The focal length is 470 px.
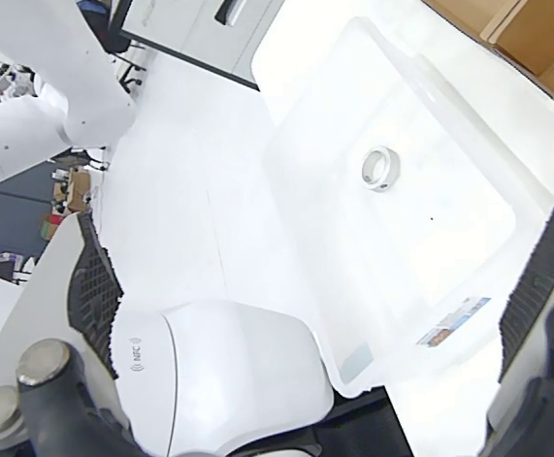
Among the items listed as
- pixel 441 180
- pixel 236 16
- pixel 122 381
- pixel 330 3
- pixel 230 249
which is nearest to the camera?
pixel 441 180

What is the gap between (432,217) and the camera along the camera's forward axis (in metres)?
0.43

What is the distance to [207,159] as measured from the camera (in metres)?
3.17

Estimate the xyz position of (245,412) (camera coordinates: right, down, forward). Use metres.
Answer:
(-0.034, 0.184, 0.489)

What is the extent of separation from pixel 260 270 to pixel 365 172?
180.5 centimetres

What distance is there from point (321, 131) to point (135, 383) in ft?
1.07

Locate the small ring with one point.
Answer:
(379, 166)

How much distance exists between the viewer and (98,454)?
69mm

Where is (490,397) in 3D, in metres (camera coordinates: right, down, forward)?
(0.160, 0.131, 0.348)

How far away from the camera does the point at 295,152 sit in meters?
0.55

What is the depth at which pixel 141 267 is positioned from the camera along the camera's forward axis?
3874 mm

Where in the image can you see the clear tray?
(420, 99)

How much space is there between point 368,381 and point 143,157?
4.37 meters

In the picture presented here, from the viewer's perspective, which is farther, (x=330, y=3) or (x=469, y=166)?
(x=330, y=3)

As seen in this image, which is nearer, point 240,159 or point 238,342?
point 238,342

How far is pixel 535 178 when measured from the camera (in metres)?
0.34

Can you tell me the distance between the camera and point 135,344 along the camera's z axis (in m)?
0.50

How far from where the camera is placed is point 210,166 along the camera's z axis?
10.227 feet

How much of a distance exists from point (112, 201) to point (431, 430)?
5.01 meters
